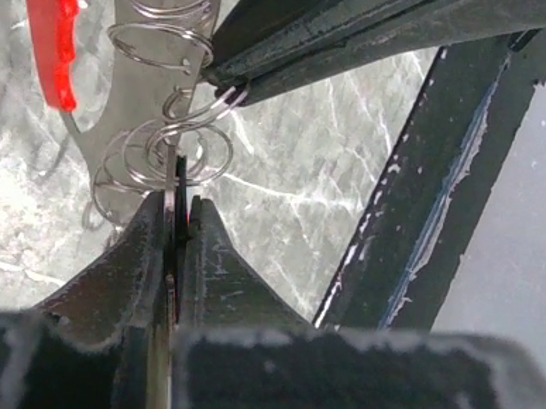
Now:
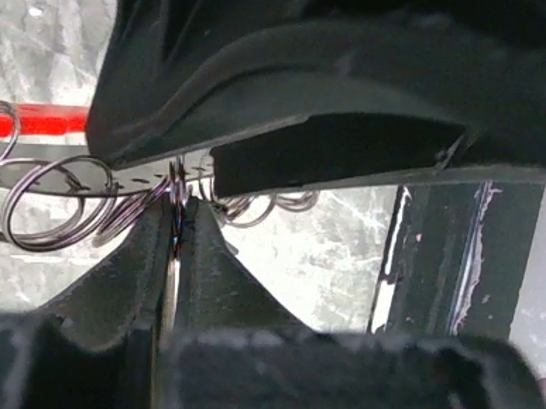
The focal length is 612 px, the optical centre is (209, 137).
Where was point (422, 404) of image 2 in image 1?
on the gripper
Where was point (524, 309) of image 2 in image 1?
out of view
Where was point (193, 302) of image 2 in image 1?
on the gripper
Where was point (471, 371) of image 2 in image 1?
on the gripper
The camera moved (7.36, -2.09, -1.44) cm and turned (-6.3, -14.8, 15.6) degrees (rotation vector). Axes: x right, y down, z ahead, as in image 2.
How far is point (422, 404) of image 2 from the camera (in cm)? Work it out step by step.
Match in image 1: it moves with the camera, so can't triangulate
Depth ≈ 3.1 cm
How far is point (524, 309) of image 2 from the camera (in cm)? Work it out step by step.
Match in image 1: out of view, so can't triangulate
Depth ≈ 42.3 cm
